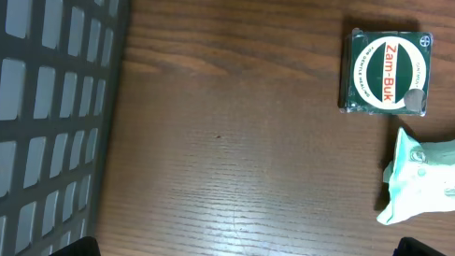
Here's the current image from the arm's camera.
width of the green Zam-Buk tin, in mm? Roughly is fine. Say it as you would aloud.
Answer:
sixty-four millimetres
